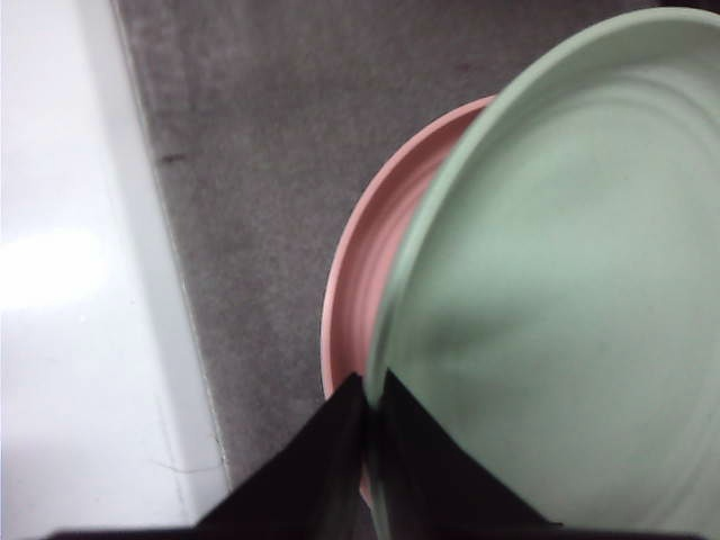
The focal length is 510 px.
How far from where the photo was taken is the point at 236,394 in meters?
0.20

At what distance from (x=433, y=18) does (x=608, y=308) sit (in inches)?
6.21

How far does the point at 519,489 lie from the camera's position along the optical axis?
0.17 meters

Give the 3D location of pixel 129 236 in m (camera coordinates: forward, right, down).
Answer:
(0.200, -0.094, -0.012)

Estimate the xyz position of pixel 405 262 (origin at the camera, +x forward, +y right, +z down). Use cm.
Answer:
(11.1, 0.8, -0.1)

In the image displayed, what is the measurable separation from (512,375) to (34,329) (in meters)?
0.17

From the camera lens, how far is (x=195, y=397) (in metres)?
0.20

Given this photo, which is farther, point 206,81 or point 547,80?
point 206,81

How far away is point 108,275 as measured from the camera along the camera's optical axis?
19.6cm

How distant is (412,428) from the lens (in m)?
0.09

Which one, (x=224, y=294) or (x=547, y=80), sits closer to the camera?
(x=547, y=80)

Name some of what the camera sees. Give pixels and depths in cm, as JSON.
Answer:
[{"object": "white strip", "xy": [68, 281], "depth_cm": 19.3}]

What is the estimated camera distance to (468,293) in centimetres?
14.2

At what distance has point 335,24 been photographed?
22.9 centimetres

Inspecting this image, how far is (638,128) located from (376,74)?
0.395 feet

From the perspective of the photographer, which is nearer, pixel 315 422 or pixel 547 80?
pixel 315 422

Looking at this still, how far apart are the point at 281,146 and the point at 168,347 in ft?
0.31

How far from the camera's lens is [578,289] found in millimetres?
161
